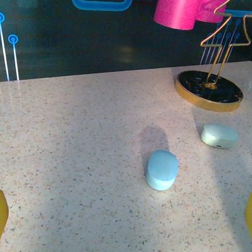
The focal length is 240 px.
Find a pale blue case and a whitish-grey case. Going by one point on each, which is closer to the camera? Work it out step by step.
Pale blue case: at (162, 170), depth ≈ 31.7 cm
Whitish-grey case: at (219, 136), depth ≈ 39.6 cm
Compare the depths: 31.7 < 39.6
Closer to the camera: pale blue case
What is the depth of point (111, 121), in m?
0.43
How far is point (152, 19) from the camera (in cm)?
55.0
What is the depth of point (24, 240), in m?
0.25
